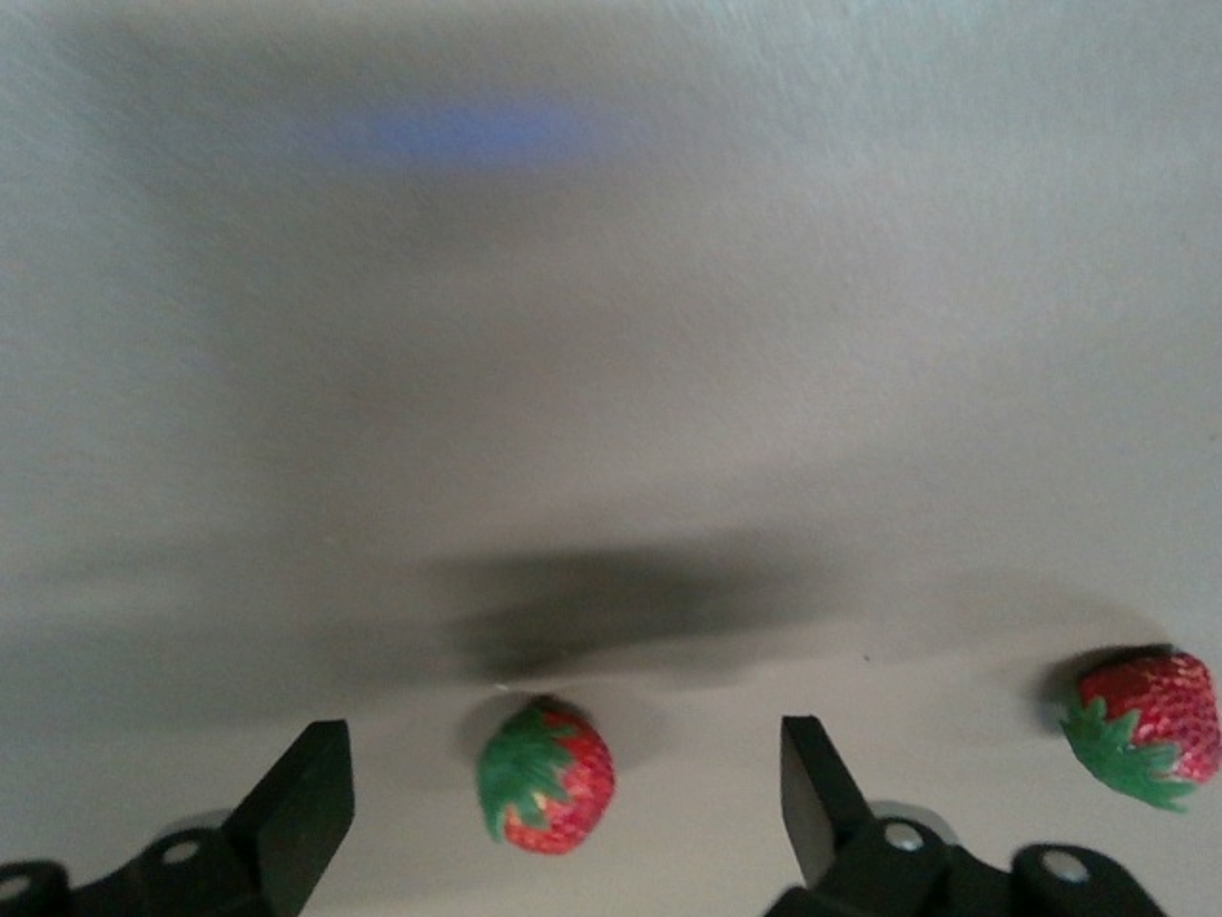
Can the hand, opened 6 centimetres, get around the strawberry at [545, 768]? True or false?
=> true
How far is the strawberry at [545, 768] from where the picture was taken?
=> 165 millimetres
